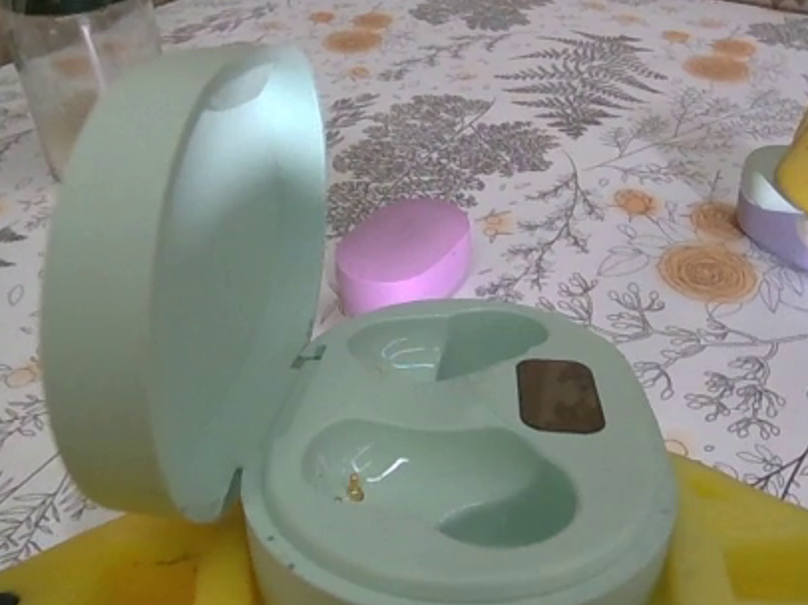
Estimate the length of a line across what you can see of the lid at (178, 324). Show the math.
Real size ≈ 3.8 cm
Endpoints: (161, 513), (203, 49)
Size in pixels = √((203 − 161)² + (513 − 49)²) = 466 px
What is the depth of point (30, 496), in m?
0.23
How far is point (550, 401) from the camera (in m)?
0.08
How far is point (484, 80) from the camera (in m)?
0.47
